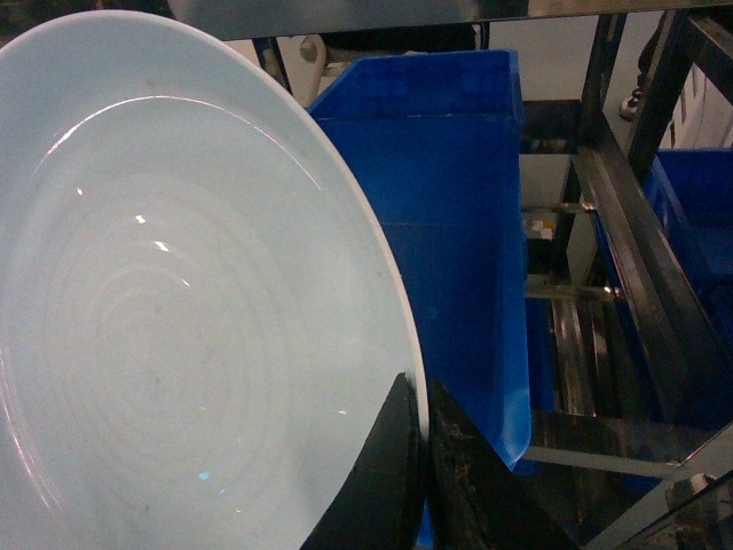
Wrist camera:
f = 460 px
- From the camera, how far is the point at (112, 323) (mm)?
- 134 millimeters
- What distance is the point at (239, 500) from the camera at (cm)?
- 12 centimeters
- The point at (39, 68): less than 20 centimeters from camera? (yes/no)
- Yes
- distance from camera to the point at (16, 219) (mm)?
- 136 millimeters
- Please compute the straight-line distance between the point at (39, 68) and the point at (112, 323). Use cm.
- 7 centimeters
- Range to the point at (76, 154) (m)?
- 0.13 meters
